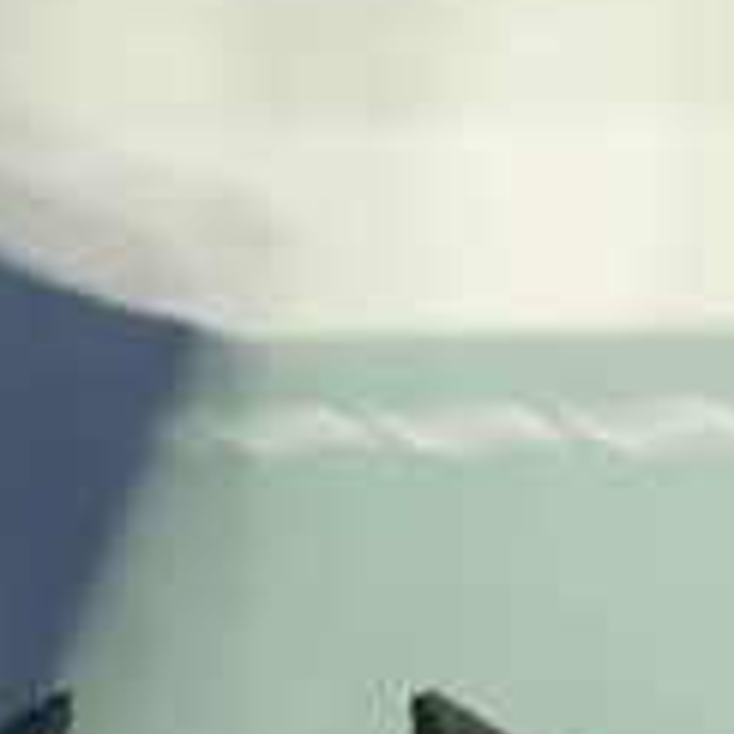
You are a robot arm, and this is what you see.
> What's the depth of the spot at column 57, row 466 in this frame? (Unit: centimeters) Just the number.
29.0
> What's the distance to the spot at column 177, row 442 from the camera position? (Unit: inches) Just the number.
11.4
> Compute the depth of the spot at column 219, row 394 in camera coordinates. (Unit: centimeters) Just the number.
28.4
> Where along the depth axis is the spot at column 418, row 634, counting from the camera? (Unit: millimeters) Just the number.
282
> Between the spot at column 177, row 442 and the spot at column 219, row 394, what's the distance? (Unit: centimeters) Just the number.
1.5
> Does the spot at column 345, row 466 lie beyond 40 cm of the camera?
no
